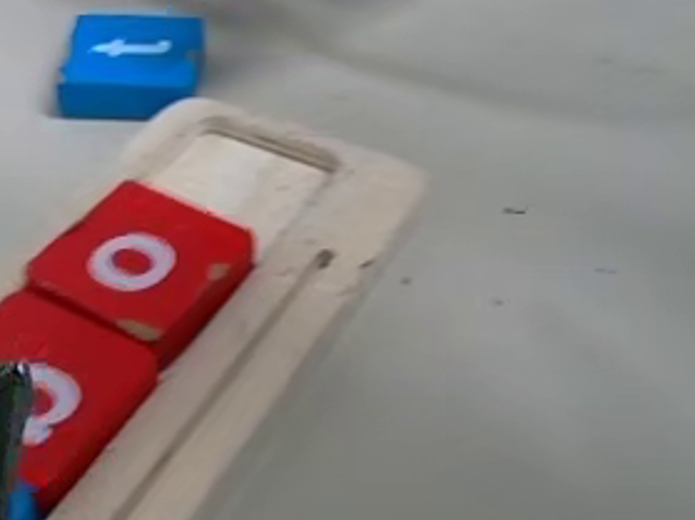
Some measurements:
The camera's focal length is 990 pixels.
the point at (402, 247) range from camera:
19.0 cm
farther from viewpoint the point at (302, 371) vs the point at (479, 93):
The point at (479, 93)
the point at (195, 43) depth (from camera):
22.4 cm
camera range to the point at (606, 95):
23.2 cm
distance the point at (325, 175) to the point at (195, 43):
4.8 cm
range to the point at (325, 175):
20.4 cm
